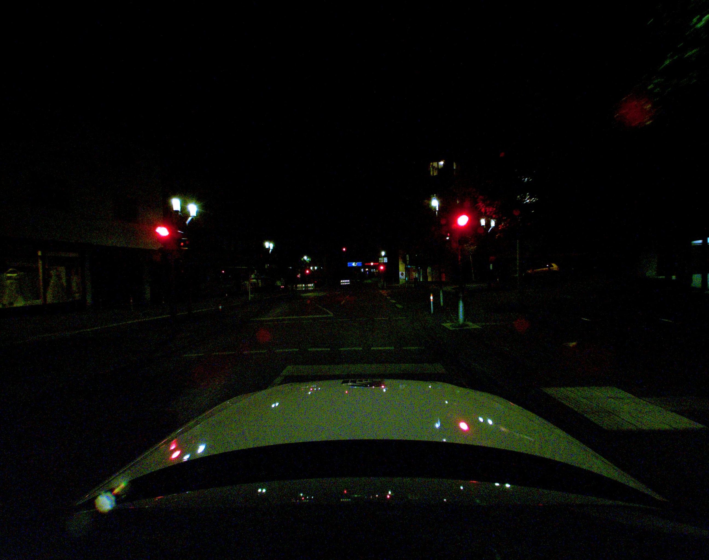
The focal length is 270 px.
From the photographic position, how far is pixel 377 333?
7.33m

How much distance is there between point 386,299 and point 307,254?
77.0ft

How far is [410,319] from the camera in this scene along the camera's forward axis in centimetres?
949

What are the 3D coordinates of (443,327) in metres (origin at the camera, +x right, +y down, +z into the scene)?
(2.40, 1.40, 7.56)

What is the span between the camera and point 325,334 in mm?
7397

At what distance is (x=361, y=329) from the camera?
7898 millimetres

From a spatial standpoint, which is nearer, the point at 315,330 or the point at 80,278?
the point at 315,330

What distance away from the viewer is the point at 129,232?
15.7 m

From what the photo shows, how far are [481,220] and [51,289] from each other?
19521mm

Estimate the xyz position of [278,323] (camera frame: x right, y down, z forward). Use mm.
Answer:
(-2952, 1625, 9609)

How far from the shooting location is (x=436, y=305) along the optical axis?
42.1 ft

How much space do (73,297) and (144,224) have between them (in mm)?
5347

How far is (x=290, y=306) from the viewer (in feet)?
53.8

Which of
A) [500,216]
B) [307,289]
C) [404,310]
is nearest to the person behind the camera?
[500,216]

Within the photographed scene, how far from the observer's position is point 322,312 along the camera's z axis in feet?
40.9

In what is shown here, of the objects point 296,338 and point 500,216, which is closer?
point 500,216

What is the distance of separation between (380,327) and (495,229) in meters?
4.19

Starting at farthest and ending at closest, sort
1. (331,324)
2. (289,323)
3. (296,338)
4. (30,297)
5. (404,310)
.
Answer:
1. (30,297)
2. (404,310)
3. (289,323)
4. (331,324)
5. (296,338)

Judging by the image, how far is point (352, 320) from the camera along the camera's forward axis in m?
9.77

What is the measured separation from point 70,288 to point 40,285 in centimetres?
106

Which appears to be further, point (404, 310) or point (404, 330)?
point (404, 310)

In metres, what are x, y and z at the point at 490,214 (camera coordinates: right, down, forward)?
(2.78, -1.35, 5.66)

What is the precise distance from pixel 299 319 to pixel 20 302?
1288cm
